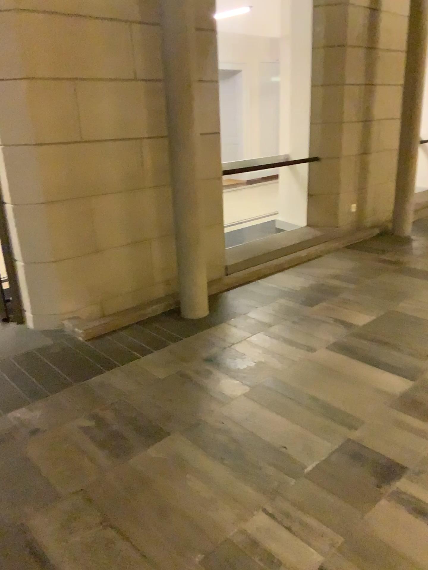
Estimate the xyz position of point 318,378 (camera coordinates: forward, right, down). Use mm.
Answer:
(2713, 607, 574)

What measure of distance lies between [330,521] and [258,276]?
2.81 meters

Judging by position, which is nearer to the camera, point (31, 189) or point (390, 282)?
point (31, 189)

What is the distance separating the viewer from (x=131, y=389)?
2664mm

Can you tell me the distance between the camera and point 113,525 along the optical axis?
1.77 m

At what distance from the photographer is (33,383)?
108 inches

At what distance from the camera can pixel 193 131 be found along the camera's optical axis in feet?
11.2

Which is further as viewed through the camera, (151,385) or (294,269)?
(294,269)

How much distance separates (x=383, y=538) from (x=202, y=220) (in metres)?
2.48

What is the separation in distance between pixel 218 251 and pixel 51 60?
77.6 inches

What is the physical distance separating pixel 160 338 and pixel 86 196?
116cm

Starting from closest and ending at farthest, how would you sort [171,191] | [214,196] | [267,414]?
[267,414] < [171,191] < [214,196]

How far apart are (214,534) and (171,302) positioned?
90.0 inches

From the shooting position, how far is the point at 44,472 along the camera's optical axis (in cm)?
205

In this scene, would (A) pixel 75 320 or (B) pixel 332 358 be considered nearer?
(B) pixel 332 358

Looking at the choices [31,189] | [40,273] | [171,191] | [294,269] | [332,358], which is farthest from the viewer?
[294,269]

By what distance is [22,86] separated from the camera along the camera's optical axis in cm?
298

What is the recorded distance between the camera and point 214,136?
412 centimetres

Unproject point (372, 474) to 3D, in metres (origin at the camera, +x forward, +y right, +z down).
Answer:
(1.98, 0.67, 0.82)

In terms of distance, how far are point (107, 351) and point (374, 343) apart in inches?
69.3

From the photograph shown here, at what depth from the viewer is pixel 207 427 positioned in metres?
2.32

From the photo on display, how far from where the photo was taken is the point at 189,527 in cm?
175

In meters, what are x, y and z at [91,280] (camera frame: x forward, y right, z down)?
(3.59, -0.92, 0.01)
